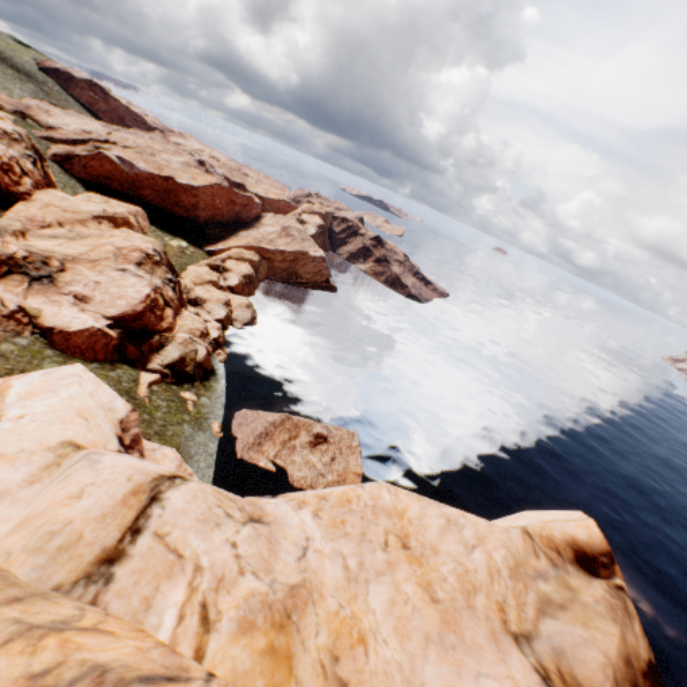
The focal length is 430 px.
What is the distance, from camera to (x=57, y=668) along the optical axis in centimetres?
490

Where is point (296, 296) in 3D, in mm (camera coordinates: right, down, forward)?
(-8783, -8868, 79216)

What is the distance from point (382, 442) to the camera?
50578 mm

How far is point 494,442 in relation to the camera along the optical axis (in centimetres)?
6160

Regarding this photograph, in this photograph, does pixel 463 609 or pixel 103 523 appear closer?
pixel 103 523

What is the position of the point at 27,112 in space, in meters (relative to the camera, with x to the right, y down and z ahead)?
(-54.70, -39.99, 71.46)

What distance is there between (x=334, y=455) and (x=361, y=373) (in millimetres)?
21269

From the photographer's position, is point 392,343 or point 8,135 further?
point 392,343

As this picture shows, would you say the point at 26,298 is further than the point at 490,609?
Yes

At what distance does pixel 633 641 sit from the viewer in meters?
13.0

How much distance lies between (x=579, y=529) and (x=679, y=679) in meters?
37.4

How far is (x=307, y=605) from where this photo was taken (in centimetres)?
847

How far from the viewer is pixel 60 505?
782 cm

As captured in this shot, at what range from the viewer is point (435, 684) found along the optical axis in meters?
8.67

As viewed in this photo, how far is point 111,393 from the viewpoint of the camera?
14761mm

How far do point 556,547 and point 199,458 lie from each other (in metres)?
29.8

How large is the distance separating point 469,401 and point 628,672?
59.1m

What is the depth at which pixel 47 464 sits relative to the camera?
393 inches

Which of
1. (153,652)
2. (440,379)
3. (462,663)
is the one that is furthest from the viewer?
(440,379)

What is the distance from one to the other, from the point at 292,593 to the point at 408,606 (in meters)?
3.11

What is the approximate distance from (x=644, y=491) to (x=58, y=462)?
260ft

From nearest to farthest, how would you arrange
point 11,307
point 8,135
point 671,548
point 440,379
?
point 11,307 < point 8,135 < point 671,548 < point 440,379

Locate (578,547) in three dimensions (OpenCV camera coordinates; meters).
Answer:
(7.58, 6.54, 14.54)
